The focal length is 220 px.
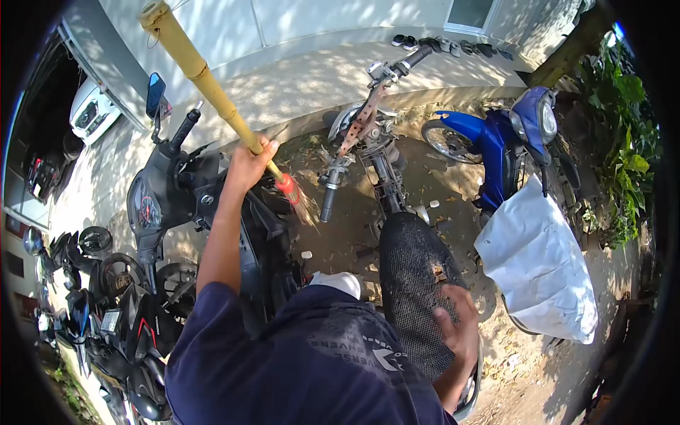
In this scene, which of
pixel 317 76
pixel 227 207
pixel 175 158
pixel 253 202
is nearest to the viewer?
pixel 227 207

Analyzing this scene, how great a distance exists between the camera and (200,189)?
1.914 feet

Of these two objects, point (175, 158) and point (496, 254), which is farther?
point (496, 254)

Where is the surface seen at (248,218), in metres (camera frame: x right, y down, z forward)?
(-0.363, 0.043, 0.856)

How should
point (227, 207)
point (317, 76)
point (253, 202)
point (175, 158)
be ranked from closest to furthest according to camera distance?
point (227, 207) → point (175, 158) → point (253, 202) → point (317, 76)

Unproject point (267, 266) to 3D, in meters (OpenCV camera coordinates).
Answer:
(-0.307, 0.262, 0.930)

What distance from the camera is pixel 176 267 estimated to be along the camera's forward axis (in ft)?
3.641

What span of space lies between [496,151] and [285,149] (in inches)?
55.55

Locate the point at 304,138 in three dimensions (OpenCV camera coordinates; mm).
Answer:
(-231, -528, 1585)

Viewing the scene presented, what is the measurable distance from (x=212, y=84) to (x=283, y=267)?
3.067 feet

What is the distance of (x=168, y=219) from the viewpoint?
0.519 meters

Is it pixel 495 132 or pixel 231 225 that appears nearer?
pixel 231 225

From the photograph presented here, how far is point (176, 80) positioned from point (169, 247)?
143.4cm

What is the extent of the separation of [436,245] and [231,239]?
638 millimetres

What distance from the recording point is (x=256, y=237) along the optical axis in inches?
35.74

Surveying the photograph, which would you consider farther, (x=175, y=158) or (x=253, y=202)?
(x=253, y=202)

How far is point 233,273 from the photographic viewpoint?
33.9cm

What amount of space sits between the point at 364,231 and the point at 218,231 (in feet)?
3.803

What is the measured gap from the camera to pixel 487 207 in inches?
42.90

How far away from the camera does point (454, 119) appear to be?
3.415ft

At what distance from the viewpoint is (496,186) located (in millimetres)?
961

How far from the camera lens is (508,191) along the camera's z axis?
36.22 inches

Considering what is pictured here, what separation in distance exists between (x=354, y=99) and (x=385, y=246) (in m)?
1.060
